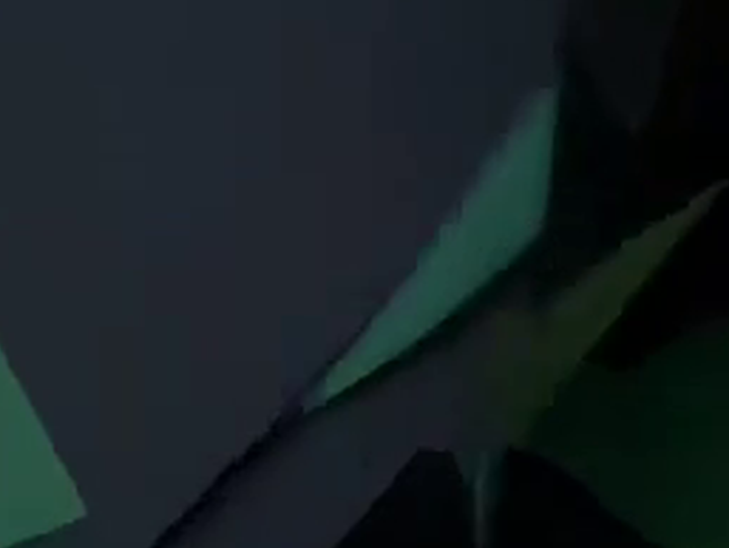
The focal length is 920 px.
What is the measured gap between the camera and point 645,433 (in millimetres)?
139

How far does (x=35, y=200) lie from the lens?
8.15 inches

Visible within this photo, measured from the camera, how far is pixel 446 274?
0.532ft

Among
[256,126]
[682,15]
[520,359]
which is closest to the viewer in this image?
[682,15]

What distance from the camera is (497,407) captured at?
5.87 inches

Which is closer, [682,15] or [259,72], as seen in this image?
[682,15]

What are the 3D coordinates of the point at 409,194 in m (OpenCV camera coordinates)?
(0.008, -0.014, 0.171)

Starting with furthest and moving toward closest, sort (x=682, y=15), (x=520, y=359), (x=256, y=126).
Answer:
(x=256, y=126) > (x=520, y=359) > (x=682, y=15)

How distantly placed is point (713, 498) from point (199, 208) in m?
0.112

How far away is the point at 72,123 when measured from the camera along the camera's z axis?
211 millimetres

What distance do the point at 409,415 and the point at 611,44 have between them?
0.264 feet

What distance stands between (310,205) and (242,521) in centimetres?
6.1

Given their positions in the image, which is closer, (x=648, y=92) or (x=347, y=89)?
(x=648, y=92)

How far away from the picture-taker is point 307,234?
17.6cm

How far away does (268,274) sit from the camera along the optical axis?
176 millimetres

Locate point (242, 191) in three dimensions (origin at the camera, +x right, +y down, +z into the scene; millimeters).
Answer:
(-24, -16, 186)

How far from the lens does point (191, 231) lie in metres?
0.187

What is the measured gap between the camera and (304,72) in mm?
192

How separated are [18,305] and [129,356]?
1.31 inches

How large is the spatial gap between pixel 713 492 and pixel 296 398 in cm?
7.2

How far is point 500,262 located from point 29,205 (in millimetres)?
110

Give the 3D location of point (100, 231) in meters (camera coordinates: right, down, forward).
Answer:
(-0.056, -0.009, 0.196)

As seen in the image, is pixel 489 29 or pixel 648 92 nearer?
pixel 648 92
